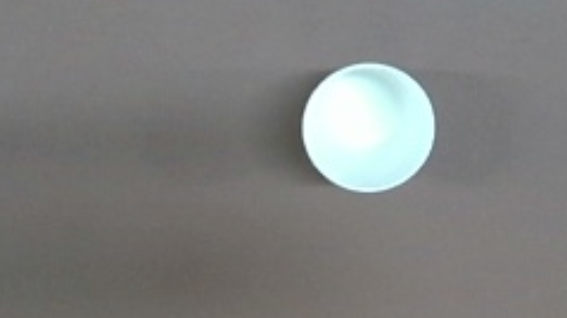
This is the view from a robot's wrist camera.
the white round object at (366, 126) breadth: 8 centimetres
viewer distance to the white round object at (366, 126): 54 centimetres
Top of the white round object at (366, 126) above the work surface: 8 centimetres
